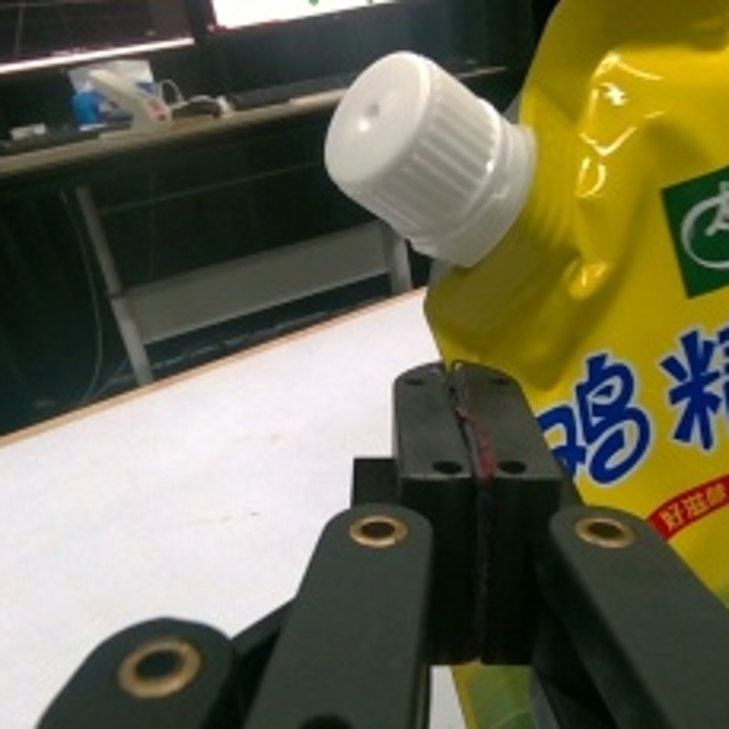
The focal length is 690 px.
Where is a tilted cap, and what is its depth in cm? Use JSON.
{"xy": [431, 154], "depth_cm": 9.5}
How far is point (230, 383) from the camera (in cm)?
47.8
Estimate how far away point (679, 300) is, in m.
0.113
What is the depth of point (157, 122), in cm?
125.0
